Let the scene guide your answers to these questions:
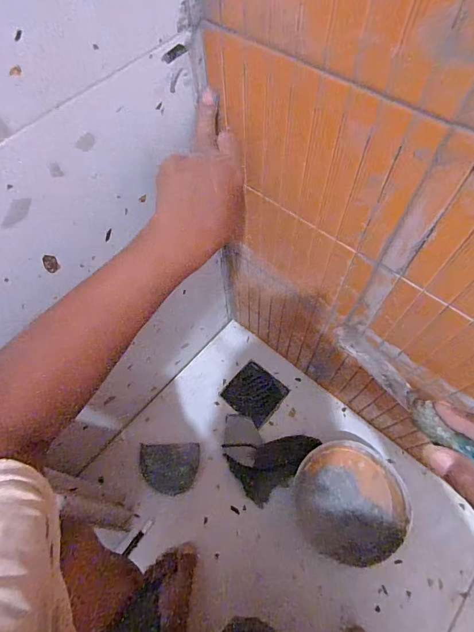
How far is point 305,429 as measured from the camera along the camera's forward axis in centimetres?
73.1

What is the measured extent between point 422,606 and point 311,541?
0.652 ft

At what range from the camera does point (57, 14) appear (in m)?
0.230

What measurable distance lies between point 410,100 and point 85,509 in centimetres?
74.1

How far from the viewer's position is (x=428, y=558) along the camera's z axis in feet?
2.025

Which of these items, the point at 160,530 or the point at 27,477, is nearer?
the point at 27,477

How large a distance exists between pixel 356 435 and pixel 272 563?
27.9 cm

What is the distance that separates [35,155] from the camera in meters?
0.271

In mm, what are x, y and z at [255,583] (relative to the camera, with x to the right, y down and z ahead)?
(31, 463, 615)

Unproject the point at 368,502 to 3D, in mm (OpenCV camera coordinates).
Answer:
(243, 343, 655)

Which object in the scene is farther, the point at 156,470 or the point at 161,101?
the point at 156,470

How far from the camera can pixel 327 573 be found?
24.15 inches

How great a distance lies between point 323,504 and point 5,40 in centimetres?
74.5

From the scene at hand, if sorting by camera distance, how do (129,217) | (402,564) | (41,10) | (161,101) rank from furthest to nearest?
(402,564), (129,217), (161,101), (41,10)

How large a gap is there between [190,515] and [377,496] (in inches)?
13.72

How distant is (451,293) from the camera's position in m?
0.340

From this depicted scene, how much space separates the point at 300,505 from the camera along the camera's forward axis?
2.168ft

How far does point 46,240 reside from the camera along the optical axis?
1.078 ft

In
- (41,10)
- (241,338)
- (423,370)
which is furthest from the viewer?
(241,338)

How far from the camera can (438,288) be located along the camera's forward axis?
0.347 meters

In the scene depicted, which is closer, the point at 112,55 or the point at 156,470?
the point at 112,55

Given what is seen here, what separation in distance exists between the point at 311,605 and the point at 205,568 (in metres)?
0.188

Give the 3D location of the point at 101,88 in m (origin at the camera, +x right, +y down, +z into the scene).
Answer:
(-0.108, -0.182, 0.283)
